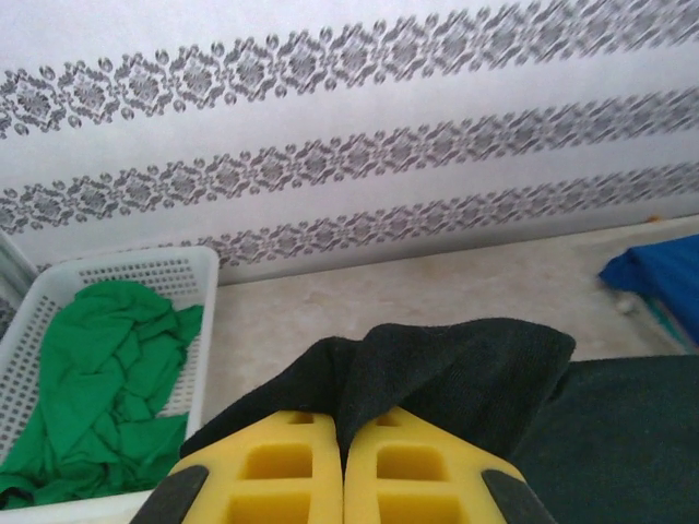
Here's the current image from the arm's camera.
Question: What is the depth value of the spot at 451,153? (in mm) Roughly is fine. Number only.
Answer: 607

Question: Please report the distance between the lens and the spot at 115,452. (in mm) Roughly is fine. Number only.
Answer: 508

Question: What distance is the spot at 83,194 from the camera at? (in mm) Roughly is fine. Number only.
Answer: 556

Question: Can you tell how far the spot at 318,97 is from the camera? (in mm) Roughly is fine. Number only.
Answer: 518

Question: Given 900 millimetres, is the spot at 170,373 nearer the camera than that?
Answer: Yes

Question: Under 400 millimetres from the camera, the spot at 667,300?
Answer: No

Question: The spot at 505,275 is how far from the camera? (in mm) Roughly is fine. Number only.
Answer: 691

